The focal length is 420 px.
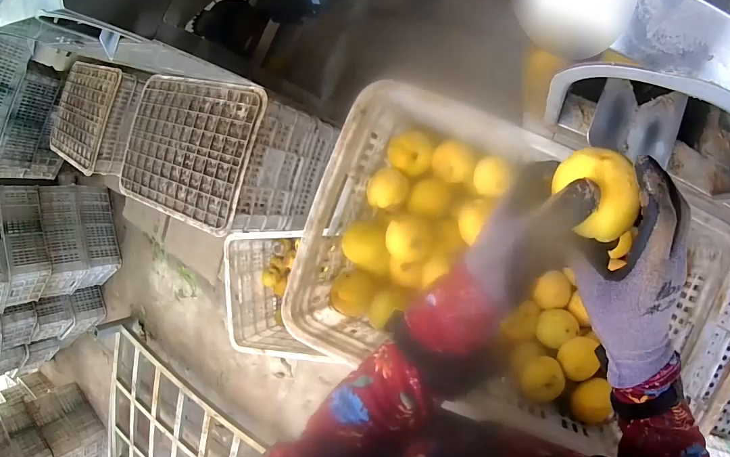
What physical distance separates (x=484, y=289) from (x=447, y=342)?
2.07 inches

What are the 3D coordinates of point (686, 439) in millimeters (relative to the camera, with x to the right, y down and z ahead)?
(256, 173, 231)

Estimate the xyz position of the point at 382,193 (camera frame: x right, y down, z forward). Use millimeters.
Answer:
(25, -50, 600)

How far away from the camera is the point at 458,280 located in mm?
293

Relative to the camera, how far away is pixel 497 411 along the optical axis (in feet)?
1.561

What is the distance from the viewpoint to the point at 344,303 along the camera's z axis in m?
0.648

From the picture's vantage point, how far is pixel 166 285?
6.997 feet

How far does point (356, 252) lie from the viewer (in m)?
0.624

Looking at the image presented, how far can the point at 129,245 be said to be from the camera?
226.4 centimetres

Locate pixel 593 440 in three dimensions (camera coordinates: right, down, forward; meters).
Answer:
(0.301, 0.291, 0.449)

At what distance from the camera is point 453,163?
0.594 meters

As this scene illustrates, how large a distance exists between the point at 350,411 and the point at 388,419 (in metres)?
0.032

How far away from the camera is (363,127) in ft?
1.782

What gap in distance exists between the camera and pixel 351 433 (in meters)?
0.309
